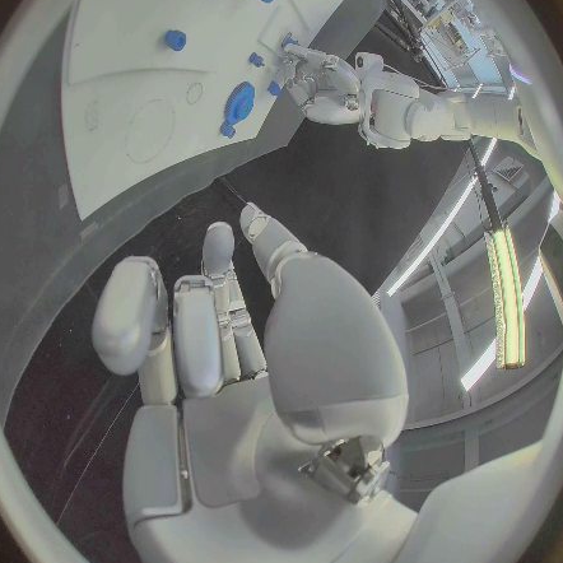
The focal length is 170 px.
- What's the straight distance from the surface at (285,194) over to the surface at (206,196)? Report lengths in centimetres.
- 45.6cm.
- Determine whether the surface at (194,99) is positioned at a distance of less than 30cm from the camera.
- Yes.
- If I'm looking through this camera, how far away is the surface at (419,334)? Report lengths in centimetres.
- 218.1cm.
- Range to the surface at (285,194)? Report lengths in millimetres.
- 963mm.
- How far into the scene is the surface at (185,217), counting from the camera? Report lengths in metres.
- 0.649m.
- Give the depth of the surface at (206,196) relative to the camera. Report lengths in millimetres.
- 732mm.
